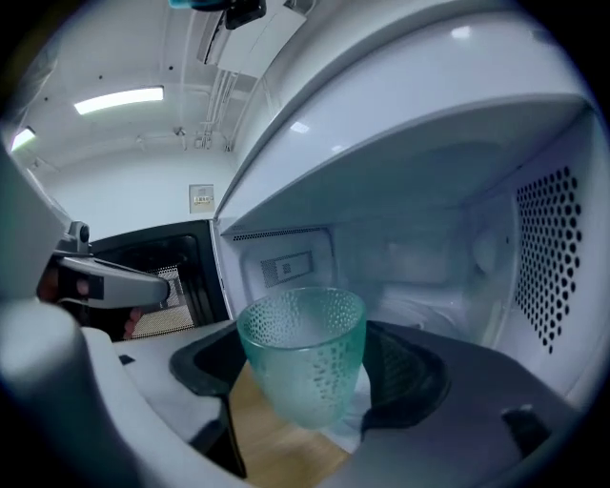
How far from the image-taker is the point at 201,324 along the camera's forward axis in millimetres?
189

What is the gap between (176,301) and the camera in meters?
0.176

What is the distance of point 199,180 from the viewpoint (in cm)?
218.2

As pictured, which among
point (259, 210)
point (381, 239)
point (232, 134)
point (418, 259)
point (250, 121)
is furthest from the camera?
point (232, 134)

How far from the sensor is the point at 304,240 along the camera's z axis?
32.6 centimetres

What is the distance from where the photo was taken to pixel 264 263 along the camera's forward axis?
0.262 metres

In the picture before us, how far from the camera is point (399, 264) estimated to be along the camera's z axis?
25.3 cm

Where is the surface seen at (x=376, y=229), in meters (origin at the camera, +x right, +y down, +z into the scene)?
(0.150, -0.038, 0.278)

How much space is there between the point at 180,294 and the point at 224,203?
168 mm

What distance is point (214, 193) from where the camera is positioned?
236.4 cm

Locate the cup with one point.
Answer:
(304,354)

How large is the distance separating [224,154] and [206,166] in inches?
17.74

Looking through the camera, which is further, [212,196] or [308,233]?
[212,196]

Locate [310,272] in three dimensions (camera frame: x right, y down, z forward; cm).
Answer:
(1.4, 5.9, 34.3)

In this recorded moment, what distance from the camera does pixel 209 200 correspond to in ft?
7.592

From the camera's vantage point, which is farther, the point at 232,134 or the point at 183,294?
the point at 232,134

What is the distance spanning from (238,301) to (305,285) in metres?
0.163

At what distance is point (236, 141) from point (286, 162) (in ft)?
10.786
